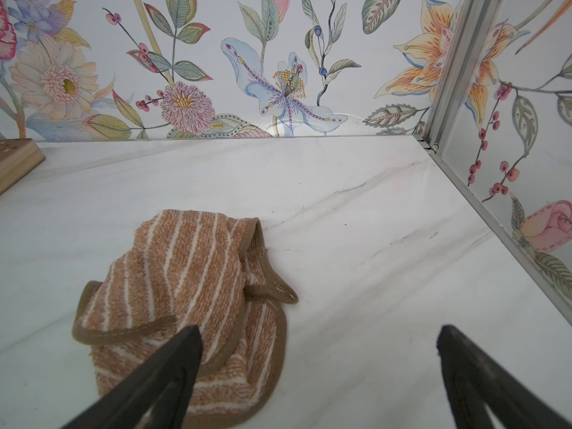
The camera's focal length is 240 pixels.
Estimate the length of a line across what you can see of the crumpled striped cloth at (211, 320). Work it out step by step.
Real size ≈ 15.5 cm
Edge pixels: (83, 290), (287, 339)
Size in pixels = √((287 − 83)² + (339 − 290)²) = 210 px
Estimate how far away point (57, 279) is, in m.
0.214
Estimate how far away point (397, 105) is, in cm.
46.8
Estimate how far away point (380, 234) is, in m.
0.267
